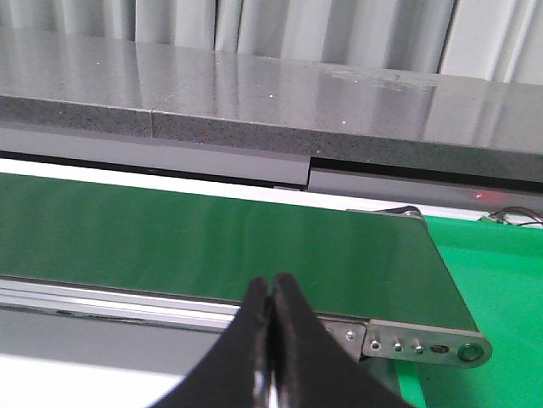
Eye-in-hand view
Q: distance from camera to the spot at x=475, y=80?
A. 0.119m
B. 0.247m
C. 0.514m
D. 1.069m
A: D
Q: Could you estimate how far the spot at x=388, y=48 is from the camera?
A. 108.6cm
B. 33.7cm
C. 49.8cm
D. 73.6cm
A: A
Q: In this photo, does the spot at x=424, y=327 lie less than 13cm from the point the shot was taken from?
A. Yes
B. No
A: B
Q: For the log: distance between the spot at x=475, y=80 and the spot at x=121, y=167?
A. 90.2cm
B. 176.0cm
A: A
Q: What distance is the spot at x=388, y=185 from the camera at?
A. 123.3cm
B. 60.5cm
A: B
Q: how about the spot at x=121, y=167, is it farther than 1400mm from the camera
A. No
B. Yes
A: A
